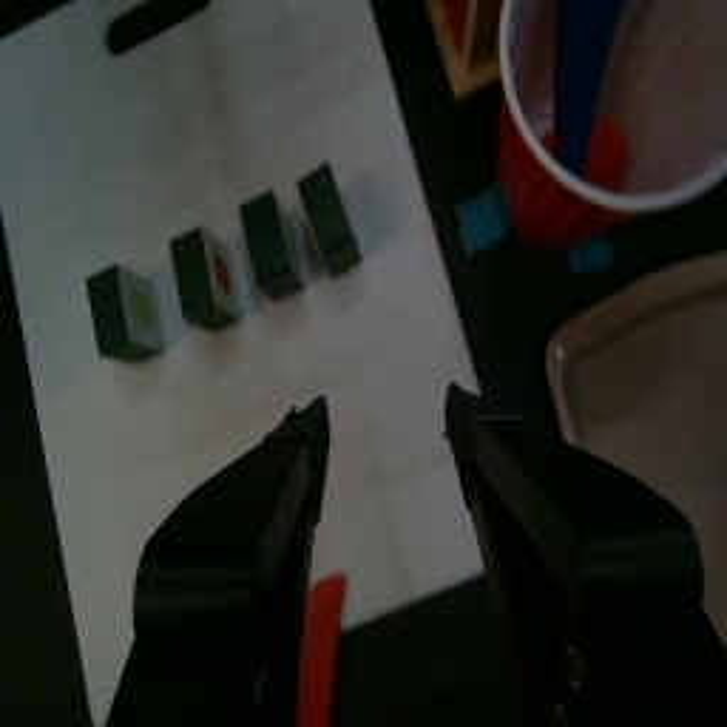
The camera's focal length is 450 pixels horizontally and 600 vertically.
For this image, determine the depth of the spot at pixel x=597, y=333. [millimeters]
249 mm
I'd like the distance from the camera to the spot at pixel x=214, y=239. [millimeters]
265 mm
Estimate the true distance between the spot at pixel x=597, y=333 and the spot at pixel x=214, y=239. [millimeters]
226 mm
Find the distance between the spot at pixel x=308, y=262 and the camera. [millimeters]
278 mm
